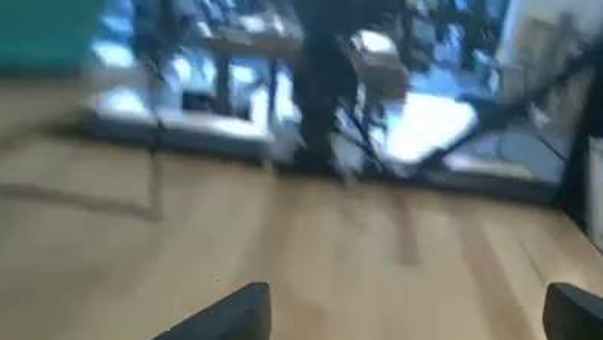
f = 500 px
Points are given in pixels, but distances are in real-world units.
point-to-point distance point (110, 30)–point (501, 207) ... 50.9 cm
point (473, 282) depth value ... 46.6 cm
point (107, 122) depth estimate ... 74.2 cm
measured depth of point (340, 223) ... 56.3 cm
